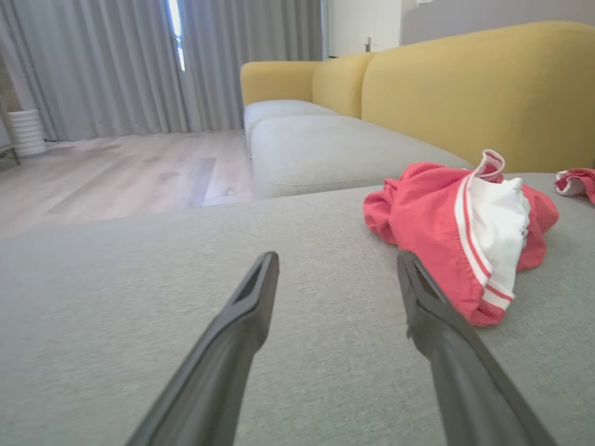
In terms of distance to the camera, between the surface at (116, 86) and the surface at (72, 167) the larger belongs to the surface at (116, 86).
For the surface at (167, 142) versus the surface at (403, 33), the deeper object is the surface at (167, 142).
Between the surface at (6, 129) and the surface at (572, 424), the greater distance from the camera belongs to the surface at (6, 129).
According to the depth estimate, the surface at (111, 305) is 0.26 m from the camera.
